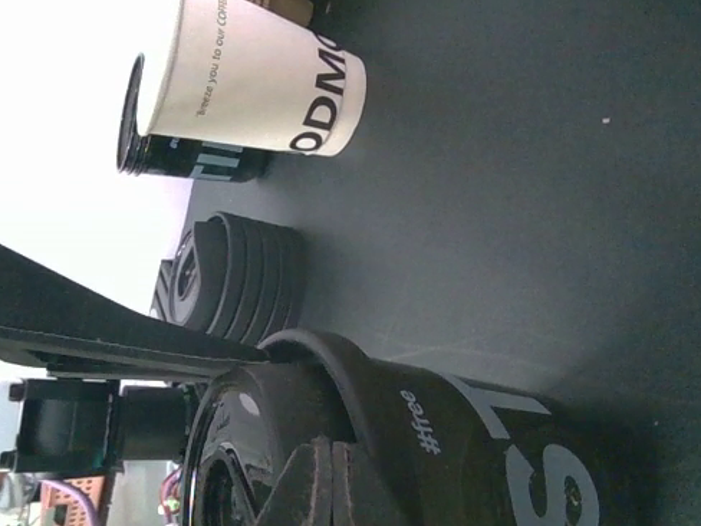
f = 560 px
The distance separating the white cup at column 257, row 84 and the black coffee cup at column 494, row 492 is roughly 23cm.
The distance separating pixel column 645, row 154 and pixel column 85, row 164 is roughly 65cm.
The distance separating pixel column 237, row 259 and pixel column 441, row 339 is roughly 15cm.
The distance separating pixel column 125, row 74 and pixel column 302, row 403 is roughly 65cm.
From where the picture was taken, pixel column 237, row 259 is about 33cm away.
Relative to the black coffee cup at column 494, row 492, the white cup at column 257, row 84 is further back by 17cm.
